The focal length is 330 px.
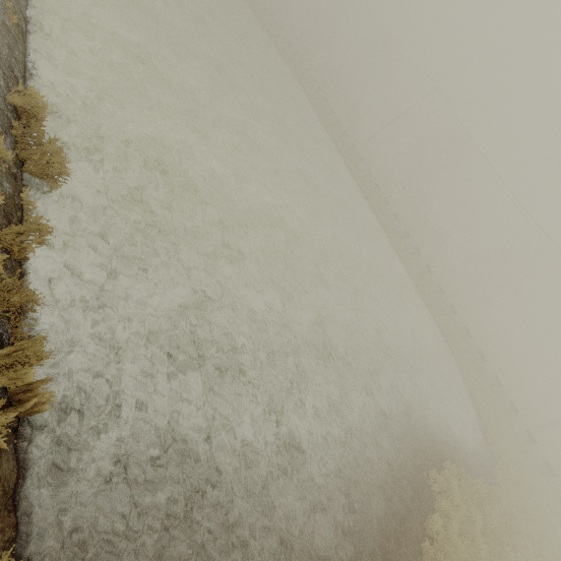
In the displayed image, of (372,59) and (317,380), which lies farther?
(372,59)

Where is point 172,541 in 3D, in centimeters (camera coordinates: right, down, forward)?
(-146, 348, 443)

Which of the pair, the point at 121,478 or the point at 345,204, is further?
the point at 345,204

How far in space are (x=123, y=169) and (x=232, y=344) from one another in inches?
196

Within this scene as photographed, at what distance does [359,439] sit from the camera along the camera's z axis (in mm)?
9194

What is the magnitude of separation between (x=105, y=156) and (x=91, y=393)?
5.56m

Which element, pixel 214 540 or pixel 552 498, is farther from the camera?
pixel 552 498

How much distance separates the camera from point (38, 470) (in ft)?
12.2

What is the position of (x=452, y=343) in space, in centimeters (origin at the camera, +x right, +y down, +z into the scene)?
(1254, 452, 2467)

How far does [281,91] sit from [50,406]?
30134 millimetres

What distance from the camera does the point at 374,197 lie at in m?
30.7

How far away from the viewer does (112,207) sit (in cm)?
672

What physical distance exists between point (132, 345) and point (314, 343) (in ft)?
19.6

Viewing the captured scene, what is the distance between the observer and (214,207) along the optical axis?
9.98 m

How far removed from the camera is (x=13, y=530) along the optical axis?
3224 millimetres

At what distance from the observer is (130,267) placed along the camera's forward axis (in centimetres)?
627

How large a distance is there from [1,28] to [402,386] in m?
15.7

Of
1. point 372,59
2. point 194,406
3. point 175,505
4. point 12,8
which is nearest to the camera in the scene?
point 175,505

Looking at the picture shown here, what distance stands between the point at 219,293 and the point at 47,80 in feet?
21.1

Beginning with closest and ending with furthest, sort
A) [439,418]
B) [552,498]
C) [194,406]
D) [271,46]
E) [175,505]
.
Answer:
[175,505] < [194,406] < [439,418] < [552,498] < [271,46]

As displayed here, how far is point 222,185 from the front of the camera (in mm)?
11146
